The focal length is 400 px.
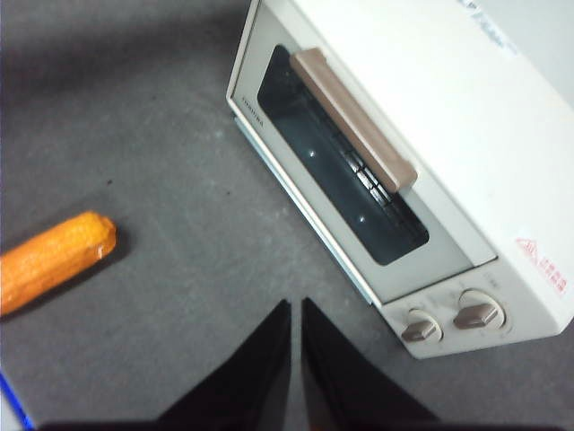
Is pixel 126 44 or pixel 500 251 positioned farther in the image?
pixel 126 44

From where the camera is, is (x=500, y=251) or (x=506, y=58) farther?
(x=506, y=58)

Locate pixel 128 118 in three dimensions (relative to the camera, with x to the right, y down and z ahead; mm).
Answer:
(-185, -108, 454)

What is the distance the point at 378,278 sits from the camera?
1.350ft

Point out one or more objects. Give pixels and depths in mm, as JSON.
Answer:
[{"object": "oven", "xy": [421, 135], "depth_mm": 305}]

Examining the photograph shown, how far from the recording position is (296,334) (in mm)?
419

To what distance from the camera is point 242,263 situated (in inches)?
16.92

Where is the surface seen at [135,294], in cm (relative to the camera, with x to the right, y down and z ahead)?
(-14.9, 7.6, 38.1)

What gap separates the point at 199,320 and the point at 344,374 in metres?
0.337

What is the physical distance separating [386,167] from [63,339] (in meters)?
0.304

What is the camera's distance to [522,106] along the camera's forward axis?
361 mm

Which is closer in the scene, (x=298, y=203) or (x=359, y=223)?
(x=359, y=223)

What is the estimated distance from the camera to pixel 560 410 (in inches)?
19.33

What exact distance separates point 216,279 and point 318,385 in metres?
0.339

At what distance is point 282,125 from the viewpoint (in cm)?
42.9

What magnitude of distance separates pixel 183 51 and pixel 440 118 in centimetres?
35.1

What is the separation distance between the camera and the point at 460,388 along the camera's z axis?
0.458 m

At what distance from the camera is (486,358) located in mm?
485
